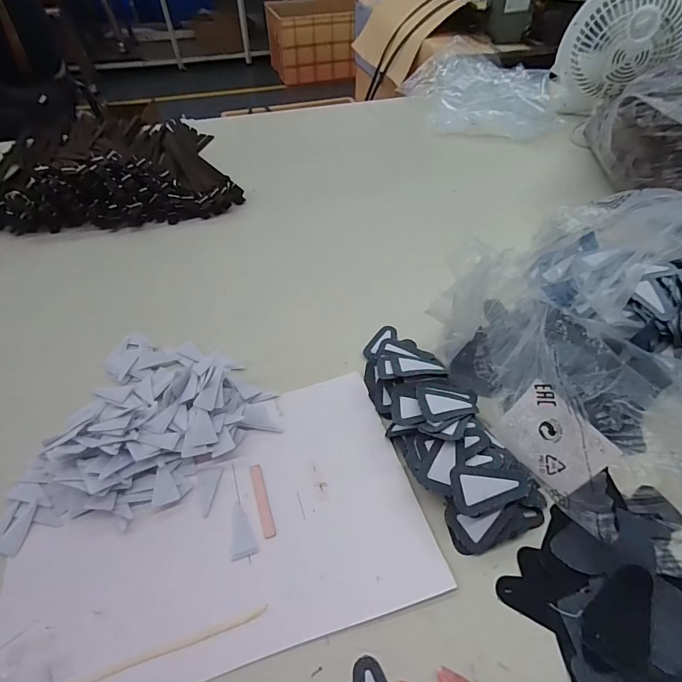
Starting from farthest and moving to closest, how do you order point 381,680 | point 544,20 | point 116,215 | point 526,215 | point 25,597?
1. point 544,20
2. point 526,215
3. point 116,215
4. point 25,597
5. point 381,680

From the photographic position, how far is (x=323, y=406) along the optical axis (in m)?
0.456

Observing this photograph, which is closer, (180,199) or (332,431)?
(332,431)

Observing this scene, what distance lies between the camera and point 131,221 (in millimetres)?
700

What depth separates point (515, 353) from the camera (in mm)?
434

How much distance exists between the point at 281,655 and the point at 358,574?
82 mm

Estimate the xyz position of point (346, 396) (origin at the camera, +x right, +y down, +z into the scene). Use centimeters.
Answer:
(0.7, 6.6, 46.3)

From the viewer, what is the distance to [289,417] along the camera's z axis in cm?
44.9

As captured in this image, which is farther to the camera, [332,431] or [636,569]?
[332,431]

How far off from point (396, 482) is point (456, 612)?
0.379ft

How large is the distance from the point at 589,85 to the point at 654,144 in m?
0.436

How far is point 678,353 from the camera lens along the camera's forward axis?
0.477 m

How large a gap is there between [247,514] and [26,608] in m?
0.186

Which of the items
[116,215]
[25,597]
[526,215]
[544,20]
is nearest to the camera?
[25,597]

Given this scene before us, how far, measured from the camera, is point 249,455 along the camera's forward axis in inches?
16.37

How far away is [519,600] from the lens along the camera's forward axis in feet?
1.072

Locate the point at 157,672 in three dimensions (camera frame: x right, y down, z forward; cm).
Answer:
(-14.0, 25.3, 30.0)

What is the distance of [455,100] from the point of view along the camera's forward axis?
1.054 meters

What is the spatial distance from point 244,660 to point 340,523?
12.5cm

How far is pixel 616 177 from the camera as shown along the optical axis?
72.6 centimetres

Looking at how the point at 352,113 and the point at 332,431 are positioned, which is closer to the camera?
the point at 332,431

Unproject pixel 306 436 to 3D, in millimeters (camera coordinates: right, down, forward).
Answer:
(-38, 105, 433)

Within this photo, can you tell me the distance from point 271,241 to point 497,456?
21.57 inches
